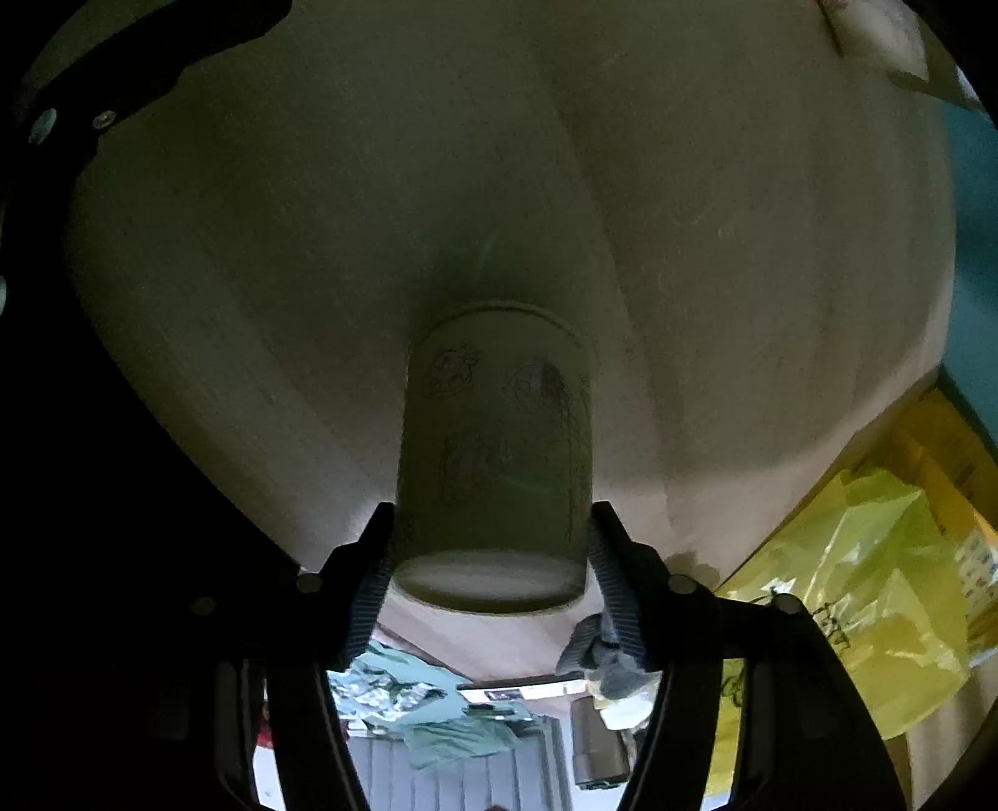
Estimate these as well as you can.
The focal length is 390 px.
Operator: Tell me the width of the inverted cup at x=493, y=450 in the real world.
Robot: about 0.053 m
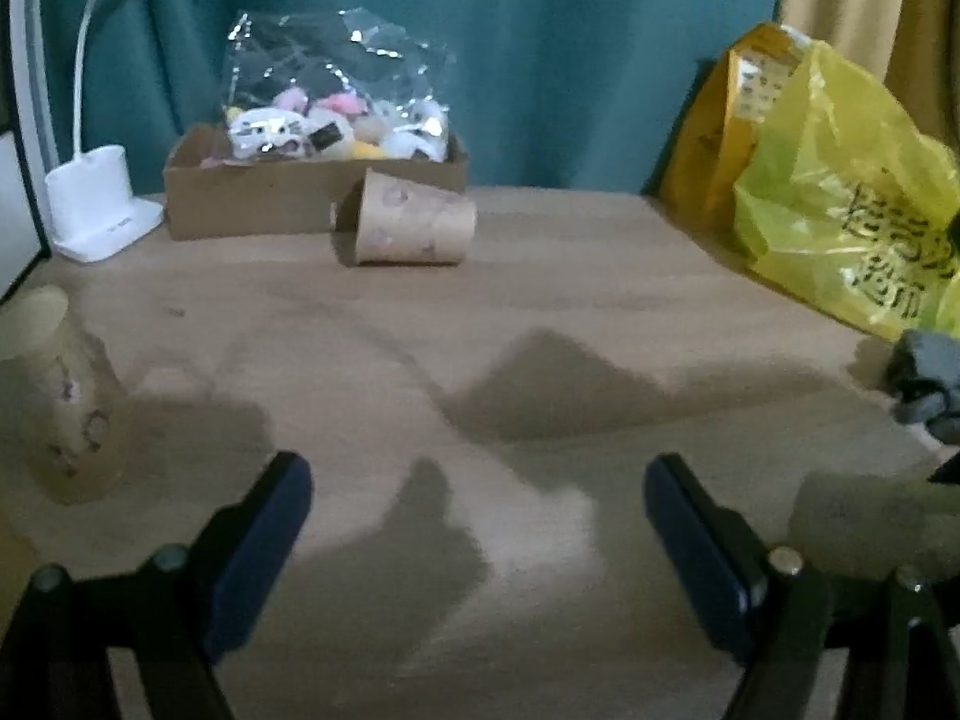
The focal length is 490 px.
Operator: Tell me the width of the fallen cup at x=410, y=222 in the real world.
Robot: about 0.084 m
